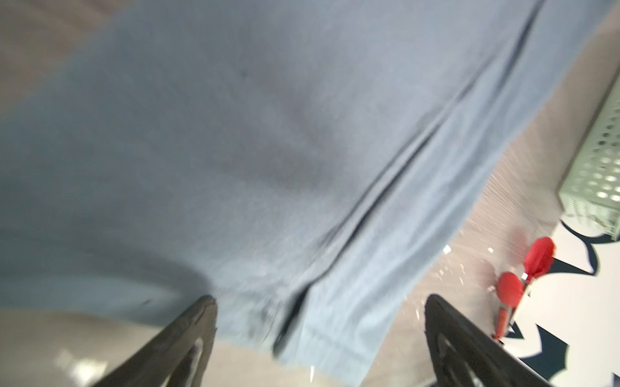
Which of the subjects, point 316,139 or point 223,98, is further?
point 316,139

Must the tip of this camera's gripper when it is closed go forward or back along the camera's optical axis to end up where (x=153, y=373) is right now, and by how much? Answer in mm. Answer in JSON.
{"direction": "back", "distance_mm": 33}

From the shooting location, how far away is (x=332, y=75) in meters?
0.102

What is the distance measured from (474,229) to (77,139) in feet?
1.088

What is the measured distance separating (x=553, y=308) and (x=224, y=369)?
0.795m

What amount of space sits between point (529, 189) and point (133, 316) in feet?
1.524

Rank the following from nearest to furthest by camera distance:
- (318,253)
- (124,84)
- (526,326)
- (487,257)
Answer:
(124,84) → (318,253) → (487,257) → (526,326)

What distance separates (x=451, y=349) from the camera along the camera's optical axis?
0.077 m

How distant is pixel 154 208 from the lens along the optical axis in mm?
86

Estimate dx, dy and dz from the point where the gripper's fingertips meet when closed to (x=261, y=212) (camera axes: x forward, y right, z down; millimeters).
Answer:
(17, -27, -38)

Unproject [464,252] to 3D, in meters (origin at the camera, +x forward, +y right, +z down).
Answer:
(0.264, 0.179, 0.077)

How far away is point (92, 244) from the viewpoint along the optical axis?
79mm

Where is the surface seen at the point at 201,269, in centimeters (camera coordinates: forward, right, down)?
(10.3, -5.5, 3.8)

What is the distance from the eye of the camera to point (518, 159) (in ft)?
0.871

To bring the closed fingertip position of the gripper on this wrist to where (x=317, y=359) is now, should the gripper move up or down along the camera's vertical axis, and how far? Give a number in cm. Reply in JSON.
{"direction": "down", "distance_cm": 7.6}

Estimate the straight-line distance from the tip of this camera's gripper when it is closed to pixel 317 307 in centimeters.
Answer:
6.4

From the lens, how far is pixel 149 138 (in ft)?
0.258

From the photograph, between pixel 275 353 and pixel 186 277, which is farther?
pixel 275 353

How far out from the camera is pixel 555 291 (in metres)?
0.549

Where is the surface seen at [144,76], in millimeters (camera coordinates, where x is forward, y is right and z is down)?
(73, -58, -35)

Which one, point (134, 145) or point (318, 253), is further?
point (318, 253)

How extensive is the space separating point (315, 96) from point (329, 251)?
0.289ft

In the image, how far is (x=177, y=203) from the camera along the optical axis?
3.52 inches

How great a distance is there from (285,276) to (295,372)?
0.281ft

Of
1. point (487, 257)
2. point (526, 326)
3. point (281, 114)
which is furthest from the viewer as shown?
point (526, 326)

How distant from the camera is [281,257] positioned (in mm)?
125
